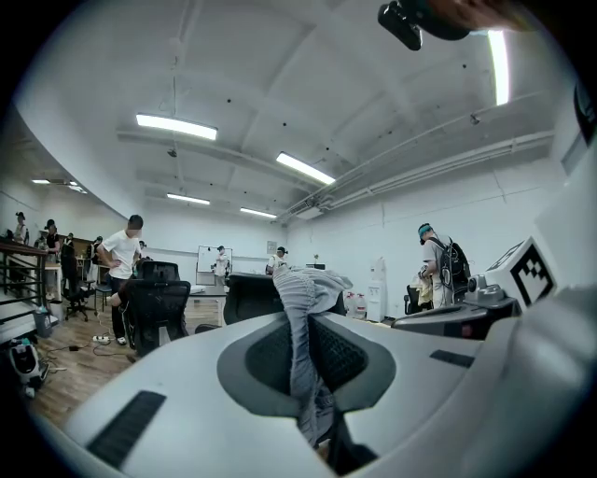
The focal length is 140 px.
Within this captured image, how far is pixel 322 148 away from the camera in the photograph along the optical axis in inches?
113.10

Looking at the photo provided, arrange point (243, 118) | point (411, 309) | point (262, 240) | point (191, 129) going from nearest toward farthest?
point (191, 129) → point (411, 309) → point (243, 118) → point (262, 240)

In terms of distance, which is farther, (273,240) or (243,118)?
(273,240)

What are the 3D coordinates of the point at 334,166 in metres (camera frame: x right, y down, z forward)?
(0.893, -1.915, 3.382)

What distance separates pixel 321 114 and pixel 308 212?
2784mm

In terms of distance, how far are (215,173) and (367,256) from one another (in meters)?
4.640

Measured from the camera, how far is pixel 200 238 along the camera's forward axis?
443.8 cm

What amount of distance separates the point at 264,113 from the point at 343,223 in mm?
3284

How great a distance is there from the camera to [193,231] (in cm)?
432.5

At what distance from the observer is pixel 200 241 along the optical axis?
4.427 metres

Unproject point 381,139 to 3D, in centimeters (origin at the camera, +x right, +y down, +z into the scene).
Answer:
(180.8, -222.3, 247.0)

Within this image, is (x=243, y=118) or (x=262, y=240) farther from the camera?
(x=262, y=240)

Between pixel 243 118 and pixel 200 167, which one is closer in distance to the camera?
pixel 243 118

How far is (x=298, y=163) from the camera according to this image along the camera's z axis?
2263 millimetres

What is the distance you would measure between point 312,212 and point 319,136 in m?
2.282

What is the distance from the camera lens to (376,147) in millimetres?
2709

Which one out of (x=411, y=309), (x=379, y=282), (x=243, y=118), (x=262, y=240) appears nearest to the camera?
(x=411, y=309)

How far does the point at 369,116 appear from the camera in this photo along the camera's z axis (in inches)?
78.92

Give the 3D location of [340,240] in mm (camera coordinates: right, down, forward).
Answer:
(1154, 15, 3989)

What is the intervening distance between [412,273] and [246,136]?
14.485 feet

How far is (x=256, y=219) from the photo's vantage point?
573.2 cm

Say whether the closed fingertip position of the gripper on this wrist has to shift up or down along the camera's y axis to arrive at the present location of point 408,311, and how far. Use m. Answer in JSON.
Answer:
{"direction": "down", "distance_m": 1.109}

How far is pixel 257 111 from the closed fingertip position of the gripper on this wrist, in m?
3.077

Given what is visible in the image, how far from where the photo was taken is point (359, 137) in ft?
8.268

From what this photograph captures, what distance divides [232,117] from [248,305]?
317.2 centimetres

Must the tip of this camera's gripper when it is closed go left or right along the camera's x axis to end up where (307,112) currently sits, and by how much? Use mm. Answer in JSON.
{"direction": "right", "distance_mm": 122}

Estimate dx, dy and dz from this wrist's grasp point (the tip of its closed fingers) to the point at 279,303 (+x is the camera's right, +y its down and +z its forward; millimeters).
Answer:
(-49, 72, 150)
